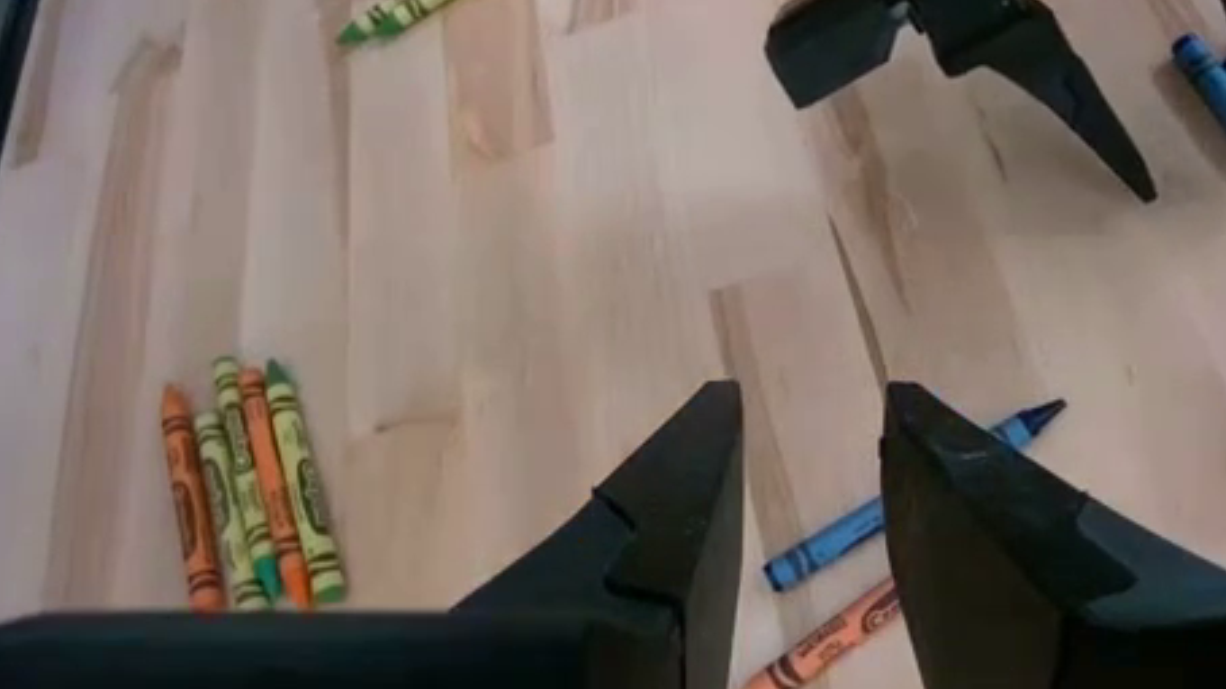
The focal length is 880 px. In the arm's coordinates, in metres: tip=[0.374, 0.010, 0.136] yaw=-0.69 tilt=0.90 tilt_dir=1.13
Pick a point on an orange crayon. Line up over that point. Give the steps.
Orange crayon: at (176, 414)
Where the gripper would land: (947, 602)
Gap right in the picture ≈ -0.258 m
Gap up in the picture ≈ 0.071 m
Picture right, in the arm's axes = (cos(yaw), sin(yaw)) = (cos(-0.69), sin(-0.69)) = (0.771, -0.637)
Picture up, in the arm's axes = (-sin(yaw), cos(yaw)) = (0.637, 0.771)
Move = gap right · picture right + gap up · picture up = -0.258 · (0.771, -0.637) + 0.071 · (0.637, 0.771) = (-0.154, 0.219) m
New position = tip + move = (0.374, 0.010) + (-0.154, 0.219) = (0.220, 0.229) m
Length of the move = √((-0.154)² + 0.219²) = 0.268 m
Lined up before the move (within 0.02 m)? 0.268 ≥ 0.02, so no
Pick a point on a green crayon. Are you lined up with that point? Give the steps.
Green crayon: at (225, 371)
Where the gripper would land: (947, 602)
Gap right in the picture ≈ -0.242 m
Gap up in the picture ≈ 0.086 m
Picture right, in the arm's axes = (cos(yaw), sin(yaw)) = (cos(-0.69), sin(-0.69)) = (0.771, -0.637)
Picture up, in the arm's axes = (-sin(yaw), cos(yaw)) = (0.637, 0.771)
Move = gap right · picture right + gap up · picture up = -0.242 · (0.771, -0.637) + 0.086 · (0.637, 0.771) = (-0.132, 0.220) m
New position = tip + move = (0.374, 0.010) + (-0.132, 0.220) = (0.242, 0.230) m
Length of the move = √((-0.132)² + 0.220²) = 0.257 m
Lined up (within 0.02 m)? 0.257 ≥ 0.02, so no
